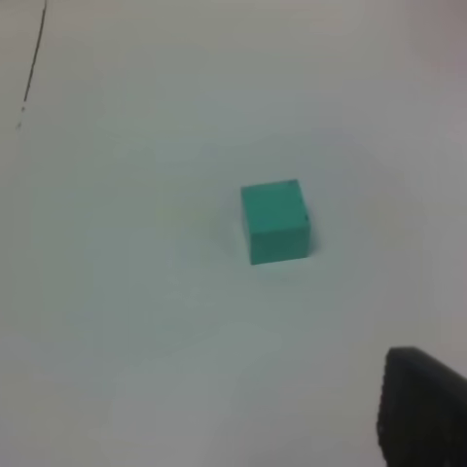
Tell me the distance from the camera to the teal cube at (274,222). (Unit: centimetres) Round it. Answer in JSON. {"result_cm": 39}
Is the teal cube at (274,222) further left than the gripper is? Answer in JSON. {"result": false}
